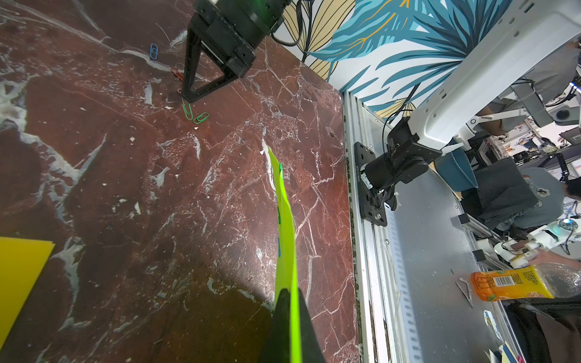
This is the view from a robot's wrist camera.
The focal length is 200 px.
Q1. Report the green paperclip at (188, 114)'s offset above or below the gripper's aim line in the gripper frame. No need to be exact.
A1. up by 4 cm

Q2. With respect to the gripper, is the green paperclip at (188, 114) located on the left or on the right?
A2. left

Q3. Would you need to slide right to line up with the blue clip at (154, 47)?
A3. no

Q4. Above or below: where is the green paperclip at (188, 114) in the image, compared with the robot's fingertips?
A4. above

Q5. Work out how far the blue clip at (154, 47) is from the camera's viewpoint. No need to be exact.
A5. about 30 cm

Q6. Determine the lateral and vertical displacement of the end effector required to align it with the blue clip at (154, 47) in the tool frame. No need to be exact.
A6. left by 20 cm, up by 12 cm

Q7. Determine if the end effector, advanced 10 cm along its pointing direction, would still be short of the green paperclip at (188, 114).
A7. yes

